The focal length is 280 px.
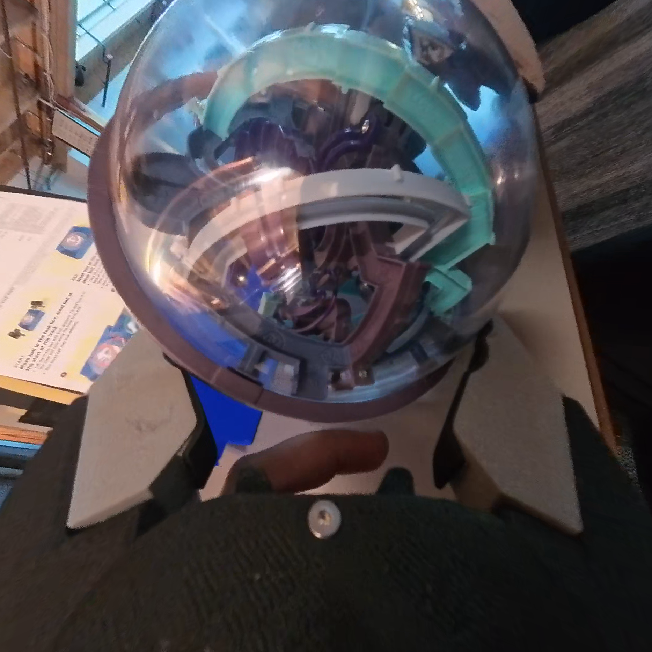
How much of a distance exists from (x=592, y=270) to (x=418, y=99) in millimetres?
301

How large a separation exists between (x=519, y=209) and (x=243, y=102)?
0.09 m

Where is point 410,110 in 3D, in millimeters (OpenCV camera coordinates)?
(22, -57, 74)

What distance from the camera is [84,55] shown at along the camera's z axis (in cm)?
458.1

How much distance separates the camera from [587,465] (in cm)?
6.2

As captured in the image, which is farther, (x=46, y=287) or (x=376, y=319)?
(x=46, y=287)

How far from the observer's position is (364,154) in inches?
2.90

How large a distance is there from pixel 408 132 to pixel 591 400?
111 mm

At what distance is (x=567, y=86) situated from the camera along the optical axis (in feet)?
3.60

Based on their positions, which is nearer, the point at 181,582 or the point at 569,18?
the point at 181,582

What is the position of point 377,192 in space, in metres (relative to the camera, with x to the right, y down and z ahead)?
(0.013, -0.033, 0.070)

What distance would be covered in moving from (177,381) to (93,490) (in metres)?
0.03

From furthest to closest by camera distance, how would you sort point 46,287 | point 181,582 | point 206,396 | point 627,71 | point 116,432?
point 627,71 > point 46,287 > point 206,396 > point 116,432 > point 181,582

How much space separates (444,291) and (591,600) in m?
0.07

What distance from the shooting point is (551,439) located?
0.07 m

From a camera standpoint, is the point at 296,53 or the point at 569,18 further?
the point at 569,18

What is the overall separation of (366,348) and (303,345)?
0.74 inches

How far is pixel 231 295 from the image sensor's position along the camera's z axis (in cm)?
7.8

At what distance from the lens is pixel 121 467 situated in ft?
0.20

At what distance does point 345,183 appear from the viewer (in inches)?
2.61

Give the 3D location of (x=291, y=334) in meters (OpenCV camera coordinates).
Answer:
(-0.010, 0.002, 0.082)

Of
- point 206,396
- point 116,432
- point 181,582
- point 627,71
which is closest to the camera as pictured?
point 181,582

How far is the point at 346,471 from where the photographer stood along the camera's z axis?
97 millimetres
